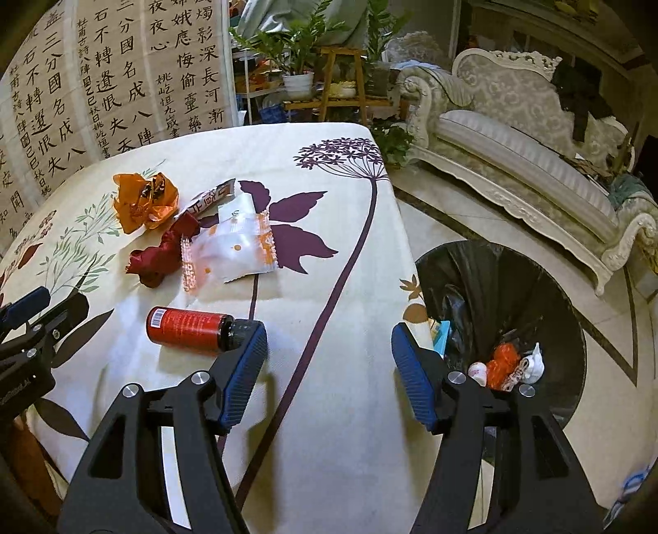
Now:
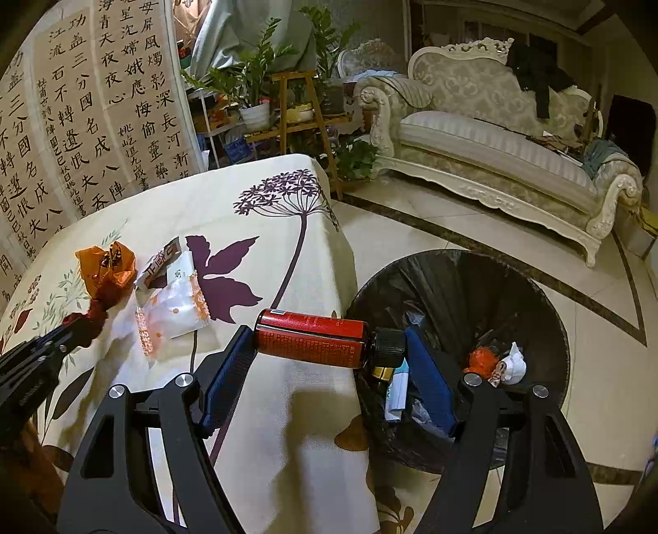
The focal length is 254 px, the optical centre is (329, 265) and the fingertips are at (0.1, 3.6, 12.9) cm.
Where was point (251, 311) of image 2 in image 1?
[326, 263]
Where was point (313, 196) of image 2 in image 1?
[379, 164]
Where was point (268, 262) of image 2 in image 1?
[340, 218]
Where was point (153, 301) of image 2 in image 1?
[210, 231]
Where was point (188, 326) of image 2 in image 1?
[250, 268]
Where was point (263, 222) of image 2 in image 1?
[330, 179]
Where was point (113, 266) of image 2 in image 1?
[153, 199]
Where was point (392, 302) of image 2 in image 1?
[435, 284]
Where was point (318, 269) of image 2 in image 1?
[393, 232]
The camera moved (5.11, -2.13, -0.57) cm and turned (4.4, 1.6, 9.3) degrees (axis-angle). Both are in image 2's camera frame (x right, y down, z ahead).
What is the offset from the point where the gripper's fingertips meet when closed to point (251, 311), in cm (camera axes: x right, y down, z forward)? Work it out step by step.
In image 1: (326, 263)
Lens distortion: small
Corrected for the turn = (326, 263) rotated by (-4.4, -1.6, -9.3) degrees = (320, 284)
Shift in x = 320 − 251 = 69 px
Pixels from centre = 320 − 329 = -9 px
Depth = (focal length × move right − pixels from centre × move ahead) / shift = (254 × 5.11 − (-9) × (-0.57)) / 69 = (1297.94 − 5.13) / 69 = 1292.81 / 69 = 18.7 cm
Right of the camera ≈ -6.0 cm
Down from the camera ≈ 3.5 cm
Offset = (right, down, depth) − fingertips = (-6.0, 3.5, 18.7) − (0.1, 3.6, 12.9) = (-6.1, -0.1, 5.8) cm
Would closing now pinch that exact spot? no
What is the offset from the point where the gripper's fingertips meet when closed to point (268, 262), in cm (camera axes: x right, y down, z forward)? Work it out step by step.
In image 1: (340, 218)
Lens distortion: small
Corrected for the turn = (340, 218) rotated by (-4.4, -1.6, -9.3) degrees = (327, 237)
Shift in x = 327 − 268 = 59 px
Pixels from centre = 327 − 329 = -2 px
Depth = (focal length × move right − pixels from centre × move ahead) / shift = (254 × 5.11 − (-2) × (-0.57)) / 59 = (1297.94 − 1.14) / 59 = 1296.8 / 59 = 22.0 cm
Right of the camera = (x − centre x) × depth / focal length = (268 − 329) × 22.0 / 254 = -5.3 cm
Down from the camera = (y − centre y) × depth / focal length = (262 − 265) × 22.0 / 254 = -0.3 cm
Offset = (right, down, depth) − fingertips = (-5.3, -0.3, 22.0) − (0.1, 3.6, 12.9) = (-5.4, -3.9, 9.1) cm
Would closing now pinch that exact spot? no
